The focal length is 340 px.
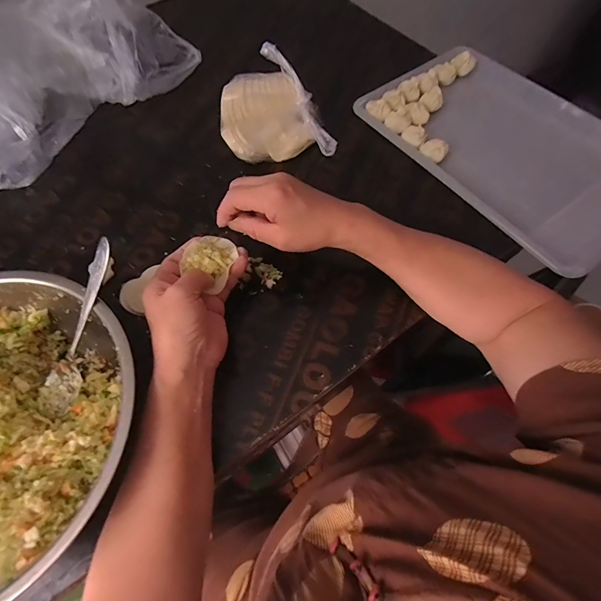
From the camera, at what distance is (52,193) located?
0.450 m

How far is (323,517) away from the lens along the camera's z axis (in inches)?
12.12

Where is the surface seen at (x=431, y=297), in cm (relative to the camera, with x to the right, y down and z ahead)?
(13.2, -0.3, 34.5)

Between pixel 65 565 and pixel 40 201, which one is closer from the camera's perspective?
pixel 65 565

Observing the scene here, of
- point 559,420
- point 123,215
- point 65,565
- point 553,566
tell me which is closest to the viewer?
point 553,566

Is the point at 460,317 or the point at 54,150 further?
the point at 54,150

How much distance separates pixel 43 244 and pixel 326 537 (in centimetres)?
44.9

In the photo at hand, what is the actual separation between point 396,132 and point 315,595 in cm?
50.3

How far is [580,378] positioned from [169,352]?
308mm

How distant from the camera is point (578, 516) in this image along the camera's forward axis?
182 mm

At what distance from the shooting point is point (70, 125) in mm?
476

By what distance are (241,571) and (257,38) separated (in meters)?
0.804

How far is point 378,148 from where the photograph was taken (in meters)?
0.467

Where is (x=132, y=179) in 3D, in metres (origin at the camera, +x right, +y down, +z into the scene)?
(-0.223, -0.161, 0.456)

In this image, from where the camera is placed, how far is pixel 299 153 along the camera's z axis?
0.473 metres

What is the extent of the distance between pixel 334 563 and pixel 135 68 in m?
0.606

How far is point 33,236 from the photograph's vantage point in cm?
42.4

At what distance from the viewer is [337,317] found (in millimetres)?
370

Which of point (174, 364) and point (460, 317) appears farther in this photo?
point (460, 317)

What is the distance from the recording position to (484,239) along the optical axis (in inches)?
15.88

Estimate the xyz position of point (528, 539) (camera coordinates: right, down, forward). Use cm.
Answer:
(12.7, 13.4, 19.1)

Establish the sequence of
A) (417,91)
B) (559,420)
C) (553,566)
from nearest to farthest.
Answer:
(553,566) → (559,420) → (417,91)

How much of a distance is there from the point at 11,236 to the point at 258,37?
1.577 ft
